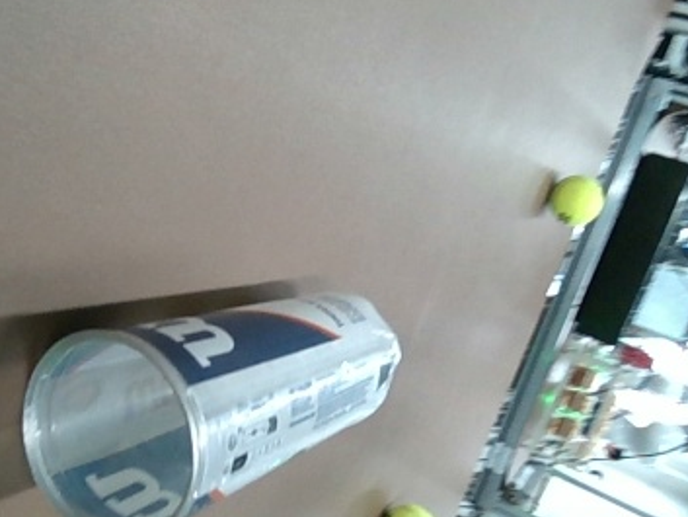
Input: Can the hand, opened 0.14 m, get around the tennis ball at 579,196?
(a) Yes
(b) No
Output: a
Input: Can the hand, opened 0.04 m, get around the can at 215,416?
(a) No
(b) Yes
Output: a
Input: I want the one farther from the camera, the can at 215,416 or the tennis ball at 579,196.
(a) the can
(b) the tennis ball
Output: b
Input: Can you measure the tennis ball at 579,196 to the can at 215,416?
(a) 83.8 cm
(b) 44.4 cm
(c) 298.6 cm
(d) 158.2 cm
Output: a
